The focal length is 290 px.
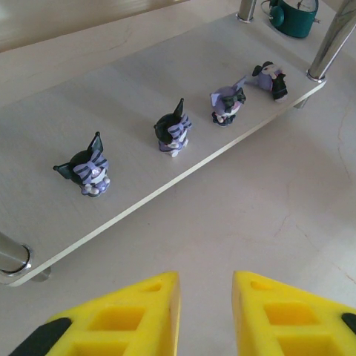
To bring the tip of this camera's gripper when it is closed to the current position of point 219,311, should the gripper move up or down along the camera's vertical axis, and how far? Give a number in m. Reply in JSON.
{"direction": "down", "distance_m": 0.119}

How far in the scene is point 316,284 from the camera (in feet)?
1.151

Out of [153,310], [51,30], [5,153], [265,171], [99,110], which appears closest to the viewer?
[153,310]

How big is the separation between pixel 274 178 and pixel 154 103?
0.658ft

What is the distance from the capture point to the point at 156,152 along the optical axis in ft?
1.153

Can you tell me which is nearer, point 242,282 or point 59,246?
point 242,282

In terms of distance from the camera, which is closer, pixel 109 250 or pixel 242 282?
pixel 242 282

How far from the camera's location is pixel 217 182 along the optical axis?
1.346 ft

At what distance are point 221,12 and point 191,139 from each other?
0.386 meters

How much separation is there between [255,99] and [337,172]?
17.4 centimetres

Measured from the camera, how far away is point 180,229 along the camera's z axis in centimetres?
37.6

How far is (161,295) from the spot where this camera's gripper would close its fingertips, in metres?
0.024

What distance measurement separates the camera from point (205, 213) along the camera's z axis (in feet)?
1.273

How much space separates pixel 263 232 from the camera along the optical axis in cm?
37.9

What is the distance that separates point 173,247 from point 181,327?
90 millimetres

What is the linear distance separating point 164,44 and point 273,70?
0.170 metres

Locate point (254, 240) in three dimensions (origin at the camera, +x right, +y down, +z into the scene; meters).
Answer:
(0.100, 0.082, 0.374)

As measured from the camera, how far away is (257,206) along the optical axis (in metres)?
0.397

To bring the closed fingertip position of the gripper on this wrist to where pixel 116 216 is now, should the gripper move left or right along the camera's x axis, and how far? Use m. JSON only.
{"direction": "left", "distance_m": 0.073}

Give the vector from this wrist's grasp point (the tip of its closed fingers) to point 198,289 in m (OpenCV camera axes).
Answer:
(0.015, 0.097, 0.249)

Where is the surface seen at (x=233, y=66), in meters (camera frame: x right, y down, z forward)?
(0.083, -0.166, 0.431)

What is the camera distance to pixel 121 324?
7.4 centimetres

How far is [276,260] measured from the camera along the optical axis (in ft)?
1.189

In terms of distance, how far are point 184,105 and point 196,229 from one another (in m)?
0.164

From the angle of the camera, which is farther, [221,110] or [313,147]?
[313,147]

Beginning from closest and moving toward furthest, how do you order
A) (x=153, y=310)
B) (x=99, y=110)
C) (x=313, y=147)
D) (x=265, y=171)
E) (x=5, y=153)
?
(x=153, y=310)
(x=5, y=153)
(x=99, y=110)
(x=265, y=171)
(x=313, y=147)

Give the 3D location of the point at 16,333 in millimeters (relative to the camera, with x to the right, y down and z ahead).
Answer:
(-166, 161, 314)
